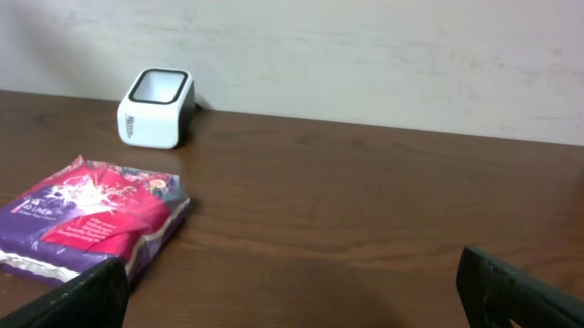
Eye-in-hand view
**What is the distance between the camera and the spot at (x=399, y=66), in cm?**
55.4

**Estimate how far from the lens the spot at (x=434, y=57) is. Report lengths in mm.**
543

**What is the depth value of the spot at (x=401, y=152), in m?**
0.531

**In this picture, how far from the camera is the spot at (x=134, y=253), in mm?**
263

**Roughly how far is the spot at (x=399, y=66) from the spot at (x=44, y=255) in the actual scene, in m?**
0.538

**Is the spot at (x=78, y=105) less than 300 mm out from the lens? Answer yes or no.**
No.

